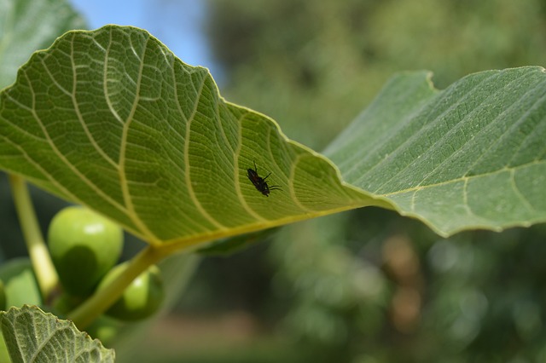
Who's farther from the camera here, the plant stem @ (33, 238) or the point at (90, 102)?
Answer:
The plant stem @ (33, 238)
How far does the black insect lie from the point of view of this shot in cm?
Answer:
Approximately 31.0 cm
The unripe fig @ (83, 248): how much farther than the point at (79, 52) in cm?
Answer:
Approximately 4.7 cm
